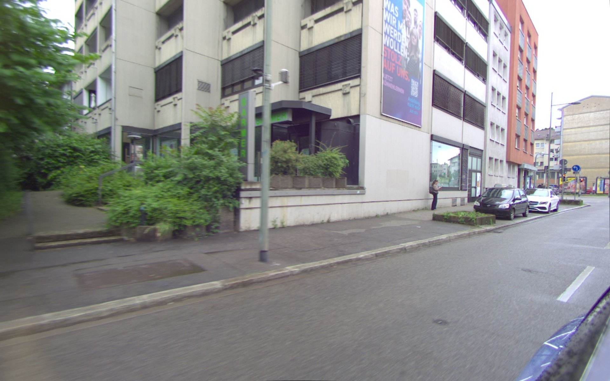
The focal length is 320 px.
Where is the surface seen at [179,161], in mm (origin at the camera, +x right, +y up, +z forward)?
(-3223, 641, 8371)

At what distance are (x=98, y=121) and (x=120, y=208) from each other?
1581 cm

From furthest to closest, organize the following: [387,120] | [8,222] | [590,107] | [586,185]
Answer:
[590,107] → [586,185] → [387,120] → [8,222]

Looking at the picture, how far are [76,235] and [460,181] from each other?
69.0ft

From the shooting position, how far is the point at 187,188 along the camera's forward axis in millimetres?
8113

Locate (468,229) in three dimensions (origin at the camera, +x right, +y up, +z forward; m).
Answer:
(5.58, -1.36, 10.54)

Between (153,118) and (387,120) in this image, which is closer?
(387,120)

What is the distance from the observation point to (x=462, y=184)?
20.9 metres

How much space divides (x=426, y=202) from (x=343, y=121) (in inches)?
293

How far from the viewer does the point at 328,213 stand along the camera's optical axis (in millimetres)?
11246

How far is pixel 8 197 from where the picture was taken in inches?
411

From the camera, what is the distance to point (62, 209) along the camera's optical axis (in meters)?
9.46

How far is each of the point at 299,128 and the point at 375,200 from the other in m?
4.41

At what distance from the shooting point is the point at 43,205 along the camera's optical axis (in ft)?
32.5

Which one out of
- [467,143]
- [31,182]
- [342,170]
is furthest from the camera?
[467,143]

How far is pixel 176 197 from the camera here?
26.3 ft

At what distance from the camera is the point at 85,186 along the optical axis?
1079 cm

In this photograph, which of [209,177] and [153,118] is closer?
[209,177]

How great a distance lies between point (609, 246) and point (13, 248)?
44.4 ft

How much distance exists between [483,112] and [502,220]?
1340cm

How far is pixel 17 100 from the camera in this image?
220 inches

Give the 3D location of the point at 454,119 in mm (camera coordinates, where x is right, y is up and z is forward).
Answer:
(9530, 4005, 19590)

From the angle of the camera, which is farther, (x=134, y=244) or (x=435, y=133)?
(x=435, y=133)
